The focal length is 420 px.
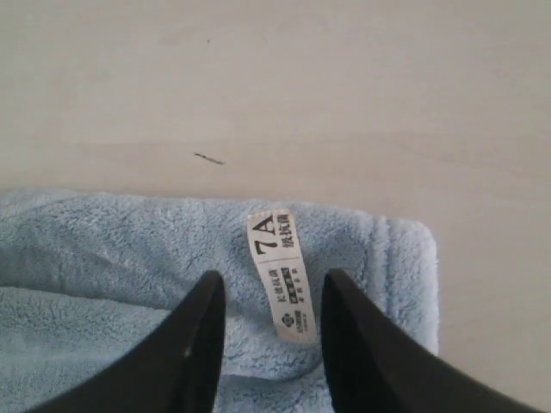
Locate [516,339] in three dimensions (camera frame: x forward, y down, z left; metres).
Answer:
(0.164, 0.058, -0.093)

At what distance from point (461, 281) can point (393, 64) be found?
9.8 centimetres

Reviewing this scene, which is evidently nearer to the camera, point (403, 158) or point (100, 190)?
point (403, 158)

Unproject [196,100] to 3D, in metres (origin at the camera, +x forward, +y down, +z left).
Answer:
(0.220, -0.046, 0.040)

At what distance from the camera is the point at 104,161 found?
9.19 inches

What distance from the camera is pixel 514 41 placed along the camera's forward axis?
0.577ft

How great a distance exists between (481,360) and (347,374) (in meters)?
0.111

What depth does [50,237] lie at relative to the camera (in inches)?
8.72

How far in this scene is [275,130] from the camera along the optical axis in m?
0.205

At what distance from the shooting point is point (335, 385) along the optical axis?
0.313 ft

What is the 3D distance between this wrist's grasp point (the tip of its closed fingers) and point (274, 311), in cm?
6.9

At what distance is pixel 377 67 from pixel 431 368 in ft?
0.487

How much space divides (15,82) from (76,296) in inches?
5.41

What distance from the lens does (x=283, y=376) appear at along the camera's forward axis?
0.594ft

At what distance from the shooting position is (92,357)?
0.209 meters

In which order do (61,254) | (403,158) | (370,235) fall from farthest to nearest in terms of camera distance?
(61,254), (403,158), (370,235)

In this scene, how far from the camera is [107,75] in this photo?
239 mm

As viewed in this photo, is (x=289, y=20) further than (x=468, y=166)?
Yes

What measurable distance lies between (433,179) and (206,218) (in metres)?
0.099

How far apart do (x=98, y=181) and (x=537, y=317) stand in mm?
215

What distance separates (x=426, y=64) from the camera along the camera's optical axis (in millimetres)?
186

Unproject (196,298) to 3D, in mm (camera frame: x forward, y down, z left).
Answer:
(98, 25, 18)

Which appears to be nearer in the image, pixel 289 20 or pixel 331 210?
pixel 331 210

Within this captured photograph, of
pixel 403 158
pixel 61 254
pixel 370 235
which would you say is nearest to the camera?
pixel 370 235

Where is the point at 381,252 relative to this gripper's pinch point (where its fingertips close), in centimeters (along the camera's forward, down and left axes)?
(3.7, -0.8, -4.0)

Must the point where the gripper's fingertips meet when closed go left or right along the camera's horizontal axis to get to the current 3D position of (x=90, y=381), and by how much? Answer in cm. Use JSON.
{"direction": "left", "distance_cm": 2.8}

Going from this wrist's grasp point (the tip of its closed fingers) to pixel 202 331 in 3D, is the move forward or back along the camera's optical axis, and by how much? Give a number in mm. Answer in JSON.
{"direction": "back", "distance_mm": 34}
